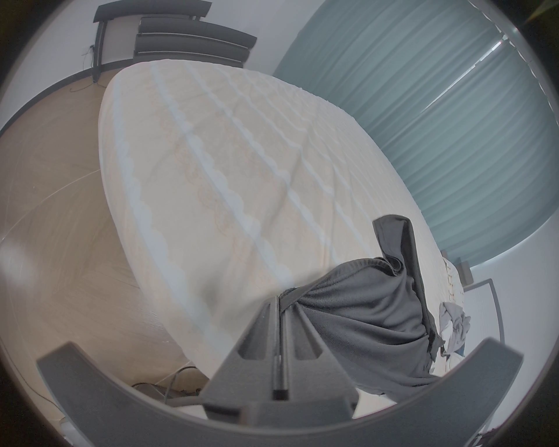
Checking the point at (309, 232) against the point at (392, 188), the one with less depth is the point at (309, 232).
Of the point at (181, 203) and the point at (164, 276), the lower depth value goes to the point at (164, 276).
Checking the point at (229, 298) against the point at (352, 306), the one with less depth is the point at (229, 298).
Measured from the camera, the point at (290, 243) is 153 mm away.
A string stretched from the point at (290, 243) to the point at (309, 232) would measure 33 mm.
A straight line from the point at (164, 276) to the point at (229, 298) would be 51 mm long.
